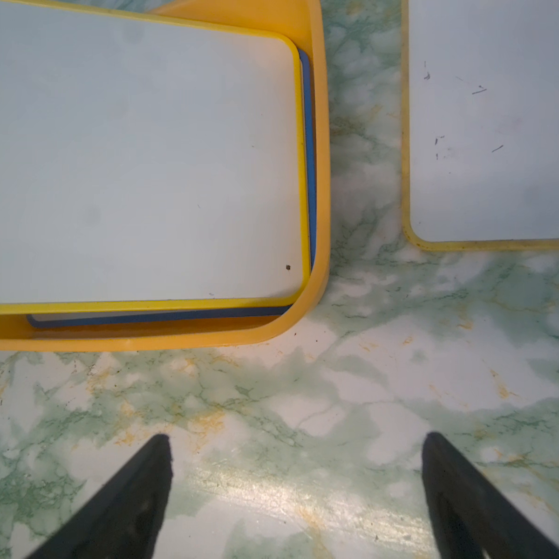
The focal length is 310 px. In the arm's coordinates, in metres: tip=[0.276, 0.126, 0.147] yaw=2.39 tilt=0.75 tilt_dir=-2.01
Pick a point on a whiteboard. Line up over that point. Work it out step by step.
Whiteboard: at (89, 148)
Where the gripper would land: (340, 398)
Error right in the image ≈ -0.130 m
Error up in the image ≈ 0.138 m
Image right, in the arm's axes = (cos(yaw), sin(yaw)) = (cos(2.39), sin(2.39)) = (-0.731, 0.683)
Image up, in the arm's axes = (-sin(yaw), cos(yaw)) = (-0.683, -0.731)
Move = error right × image right + error up × image up = -0.130 × (-0.731, 0.683) + 0.138 × (-0.683, -0.731) = (0.001, -0.190) m
Target = tip + move = (0.276, 0.126) + (0.001, -0.190) = (0.277, -0.064) m
Distance to move = √(0.001² + (-0.190)²) = 0.190 m
Lined up before moving (within 0.02 m)? 0.190 ≥ 0.02, so no
